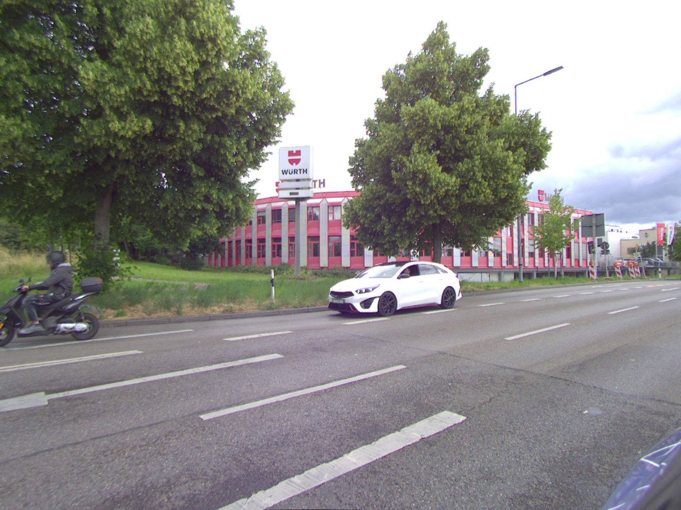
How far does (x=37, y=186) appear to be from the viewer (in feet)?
37.3

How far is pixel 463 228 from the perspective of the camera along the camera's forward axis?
2009 centimetres

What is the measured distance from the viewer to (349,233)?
39.7 m

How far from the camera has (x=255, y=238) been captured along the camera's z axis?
44131 mm

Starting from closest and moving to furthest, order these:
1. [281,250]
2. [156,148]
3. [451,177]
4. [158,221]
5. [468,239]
[156,148] < [158,221] < [451,177] < [468,239] < [281,250]

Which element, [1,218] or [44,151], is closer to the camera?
[44,151]

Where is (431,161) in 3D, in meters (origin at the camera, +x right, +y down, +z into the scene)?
(3.47, -3.44, 16.33)

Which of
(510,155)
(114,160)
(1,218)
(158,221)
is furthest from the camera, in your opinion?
(510,155)

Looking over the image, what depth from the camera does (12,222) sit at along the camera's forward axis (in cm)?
1120

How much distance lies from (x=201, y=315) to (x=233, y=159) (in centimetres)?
402

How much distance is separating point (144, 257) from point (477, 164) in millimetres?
50381

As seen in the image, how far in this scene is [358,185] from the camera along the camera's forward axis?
23352 millimetres

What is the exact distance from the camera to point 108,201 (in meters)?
11.7

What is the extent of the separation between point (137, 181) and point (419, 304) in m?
8.12

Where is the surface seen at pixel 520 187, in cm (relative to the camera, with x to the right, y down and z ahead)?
(747, -271, 1802)

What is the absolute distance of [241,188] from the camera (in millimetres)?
12516

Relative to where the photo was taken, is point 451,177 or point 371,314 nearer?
point 371,314

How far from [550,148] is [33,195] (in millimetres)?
19625

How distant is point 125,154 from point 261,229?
115 feet

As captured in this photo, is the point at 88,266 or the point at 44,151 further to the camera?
the point at 88,266

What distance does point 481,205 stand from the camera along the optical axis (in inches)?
741

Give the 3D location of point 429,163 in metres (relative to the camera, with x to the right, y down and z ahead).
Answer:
(3.36, -3.34, 16.25)

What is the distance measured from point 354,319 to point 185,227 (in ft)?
24.2
